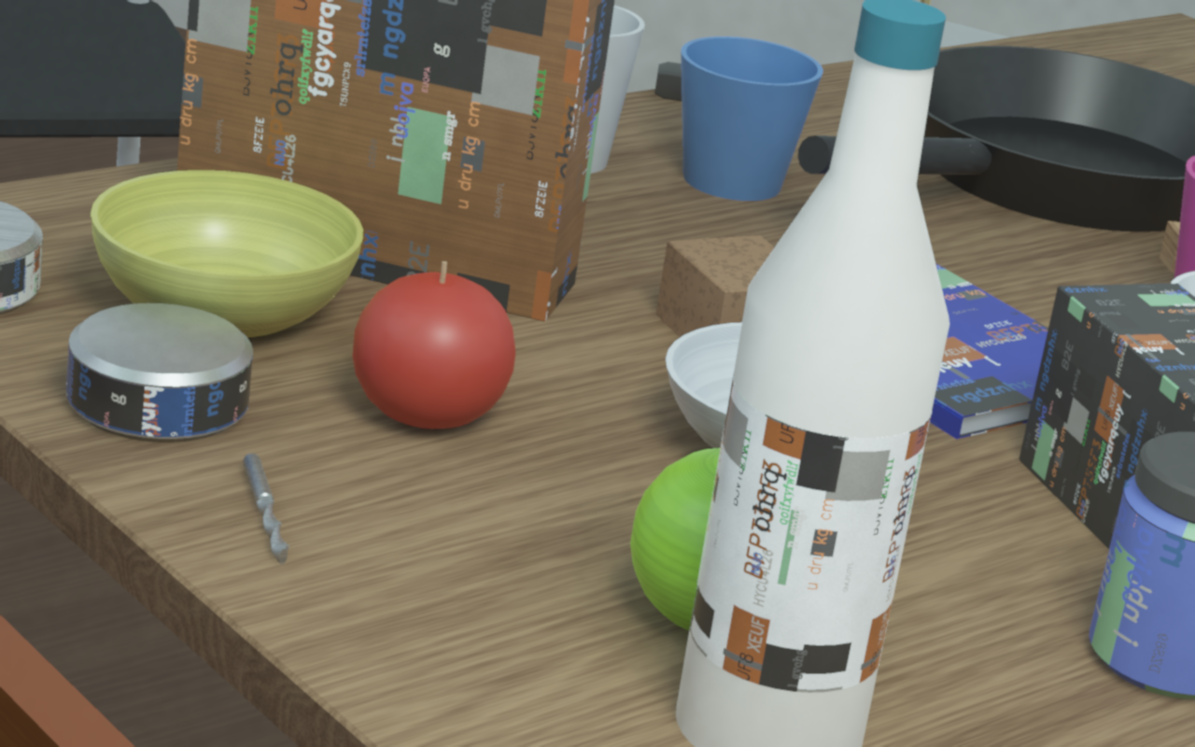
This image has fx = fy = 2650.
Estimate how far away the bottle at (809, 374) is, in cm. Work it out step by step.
True size: about 7.4 cm
Edges: (736, 361), (934, 396)
Size in pixels = sqrt((934 - 736)^2 + (396 - 361)^2) = 201 px
Depth = focal length * true size / size in pixels = 2650 * 7.4 / 201 = 97.6 cm
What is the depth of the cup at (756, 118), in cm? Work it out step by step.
True size: about 7.4 cm
Edges: (682, 118), (806, 118)
Size in pixels = 806 - 682 = 124 px
Depth = focal length * true size / size in pixels = 2650 * 7.4 / 124 = 158.1 cm
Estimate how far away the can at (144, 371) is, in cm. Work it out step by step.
True size: about 8.4 cm
Edges: (67, 368), (250, 377)
Size in pixels = sqrt((250 - 67)^2 + (377 - 368)^2) = 183 px
Depth = focal length * true size / size in pixels = 2650 * 8.4 / 183 = 121.6 cm
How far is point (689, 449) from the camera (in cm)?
128.2
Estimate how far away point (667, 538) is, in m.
1.09
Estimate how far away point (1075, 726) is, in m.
1.10
